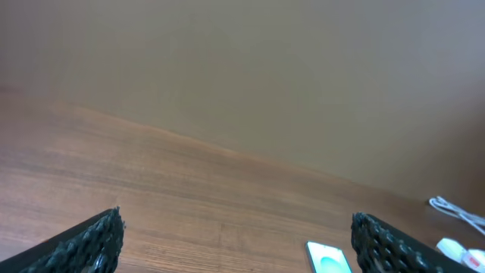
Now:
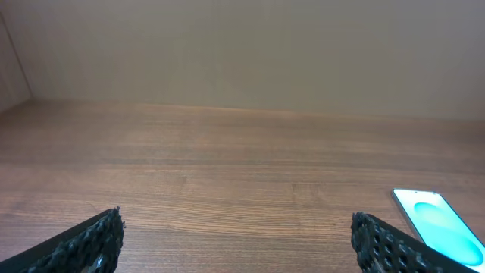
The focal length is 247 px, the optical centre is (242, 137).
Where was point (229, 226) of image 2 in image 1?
[150, 260]
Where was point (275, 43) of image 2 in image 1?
[233, 86]
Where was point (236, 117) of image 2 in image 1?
[180, 145]
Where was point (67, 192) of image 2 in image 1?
out of view
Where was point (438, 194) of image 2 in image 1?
[341, 251]
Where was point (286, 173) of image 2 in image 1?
[218, 211]
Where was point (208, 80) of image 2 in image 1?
[161, 103]
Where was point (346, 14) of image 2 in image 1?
[297, 80]
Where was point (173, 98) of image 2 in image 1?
[119, 111]
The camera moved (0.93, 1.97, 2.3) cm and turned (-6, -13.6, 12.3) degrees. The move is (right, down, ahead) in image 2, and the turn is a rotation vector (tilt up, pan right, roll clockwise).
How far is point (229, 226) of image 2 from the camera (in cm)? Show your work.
In image 1: (150, 260)
Lens distortion: small
Corrected for the turn = (150, 260) rotated by (6, 13.6, -12.3) degrees = (237, 234)
Parallax in x = 237 - 229 = 8 px, too small to triangulate
Estimated depth: about 31.0 cm
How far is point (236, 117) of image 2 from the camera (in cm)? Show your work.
In image 1: (180, 145)
Lens distortion: small
Corrected for the turn = (180, 145) rotated by (6, 13.6, -12.3) degrees = (240, 126)
Parallax in y = 126 - 117 = 9 px, too small to triangulate
Estimated depth: about 58.6 cm
